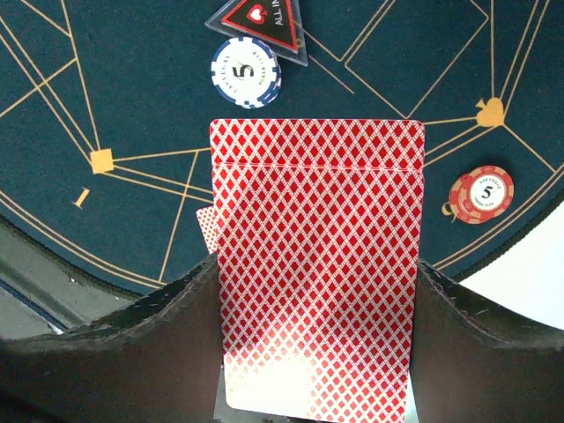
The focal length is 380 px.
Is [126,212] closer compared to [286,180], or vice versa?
[286,180]

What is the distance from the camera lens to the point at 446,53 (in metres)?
0.258

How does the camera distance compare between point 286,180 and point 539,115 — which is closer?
point 286,180

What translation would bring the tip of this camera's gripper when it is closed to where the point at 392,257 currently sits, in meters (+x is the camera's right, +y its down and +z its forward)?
(0.020, -0.004, -0.039)

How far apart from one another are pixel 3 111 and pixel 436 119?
0.309 metres

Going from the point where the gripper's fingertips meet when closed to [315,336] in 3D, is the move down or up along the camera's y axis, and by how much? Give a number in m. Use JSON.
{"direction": "down", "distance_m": 0.021}

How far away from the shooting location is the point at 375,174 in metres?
0.106

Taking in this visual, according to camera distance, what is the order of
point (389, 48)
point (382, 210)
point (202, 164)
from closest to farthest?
point (382, 210) → point (389, 48) → point (202, 164)

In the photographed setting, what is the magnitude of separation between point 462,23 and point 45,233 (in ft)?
1.127

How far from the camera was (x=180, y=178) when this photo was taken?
0.950 feet

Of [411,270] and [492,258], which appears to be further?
[492,258]

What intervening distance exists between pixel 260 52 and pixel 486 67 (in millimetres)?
161

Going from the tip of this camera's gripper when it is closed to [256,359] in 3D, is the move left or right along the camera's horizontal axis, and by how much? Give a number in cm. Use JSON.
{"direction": "left", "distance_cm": 2.1}

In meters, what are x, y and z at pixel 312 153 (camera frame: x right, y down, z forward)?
(0.009, -0.017, 0.109)

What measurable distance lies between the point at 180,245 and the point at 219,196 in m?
0.196

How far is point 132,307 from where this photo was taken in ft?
0.304

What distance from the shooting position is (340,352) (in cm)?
11.9

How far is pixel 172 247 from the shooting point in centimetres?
30.2

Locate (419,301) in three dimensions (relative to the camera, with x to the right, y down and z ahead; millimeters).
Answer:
(40, 26, 106)

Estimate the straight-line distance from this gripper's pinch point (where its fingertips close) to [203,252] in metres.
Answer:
0.171

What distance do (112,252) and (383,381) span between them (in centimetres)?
24.9

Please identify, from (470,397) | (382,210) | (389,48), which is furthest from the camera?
(389,48)

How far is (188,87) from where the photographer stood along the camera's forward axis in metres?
0.273

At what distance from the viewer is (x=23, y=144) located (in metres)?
0.289

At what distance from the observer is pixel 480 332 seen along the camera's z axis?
0.067m

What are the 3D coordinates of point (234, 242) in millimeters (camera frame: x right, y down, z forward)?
(-14, 10, 119)
